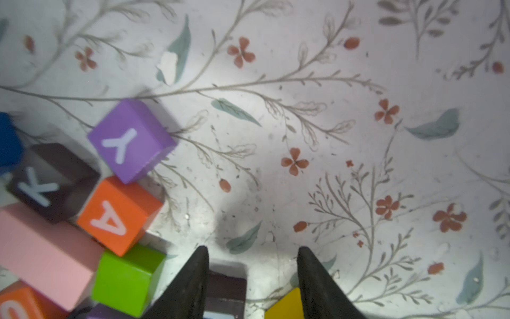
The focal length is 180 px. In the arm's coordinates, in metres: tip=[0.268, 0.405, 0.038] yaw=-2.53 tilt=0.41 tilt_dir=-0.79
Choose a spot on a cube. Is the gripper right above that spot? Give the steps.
Cube: pixel (121, 209)
Where the gripper would land: (255, 245)
Offset right in the picture: about -0.068 m
Offset up in the picture: about 0.025 m
Picture right, in the arm's axes = (cos(yaw), sin(yaw)) = (cos(-2.53), sin(-2.53)) = (-0.819, -0.574)
Picture up, in the arm's axes = (-sin(yaw), cos(yaw)) = (0.574, -0.819)
Move = offset right * picture right + offset up * picture up = -0.068 * (-0.819, -0.574) + 0.025 * (0.574, -0.819) = (0.070, 0.019) m
Goal = tip + move = (0.268, 0.405) + (0.070, 0.019) = (0.338, 0.424) m
Length of the move = sqrt(0.070^2 + 0.019^2) = 0.073 m
Lined up (within 0.02 m)? 0.073 >= 0.02, so no
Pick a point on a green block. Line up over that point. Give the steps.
Green block: pixel (128, 275)
Where the gripper would land: (255, 245)
Offset right in the picture: about -0.068 m
Offset up in the picture: about -0.010 m
Picture right, in the arm's axes = (cos(yaw), sin(yaw)) = (cos(-2.53), sin(-2.53)) = (-0.819, -0.574)
Picture up, in the arm's axes = (-sin(yaw), cos(yaw)) = (0.574, -0.819)
Move = offset right * picture right + offset up * picture up = -0.068 * (-0.819, -0.574) + (-0.010) * (0.574, -0.819) = (0.050, 0.047) m
Goal = tip + move = (0.268, 0.405) + (0.050, 0.047) = (0.318, 0.452) m
Length of the move = sqrt(0.050^2 + 0.047^2) = 0.069 m
Lined up before the move (within 0.02 m)? 0.069 >= 0.02, so no
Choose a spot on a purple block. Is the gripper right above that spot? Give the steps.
Purple block: pixel (131, 141)
Where the gripper would land: (255, 245)
Offset right in the picture: about -0.060 m
Offset up in the picture: about 0.058 m
Picture right, in the arm's axes = (cos(yaw), sin(yaw)) = (cos(-2.53), sin(-2.53)) = (-0.819, -0.574)
Picture up, in the arm's axes = (-sin(yaw), cos(yaw)) = (0.574, -0.819)
Move = offset right * picture right + offset up * picture up = -0.060 * (-0.819, -0.574) + 0.058 * (0.574, -0.819) = (0.082, -0.013) m
Goal = tip + move = (0.268, 0.405) + (0.082, -0.013) = (0.350, 0.392) m
Length of the move = sqrt(0.082^2 + (-0.013)^2) = 0.083 m
Lined up (within 0.02 m)? 0.083 >= 0.02, so no
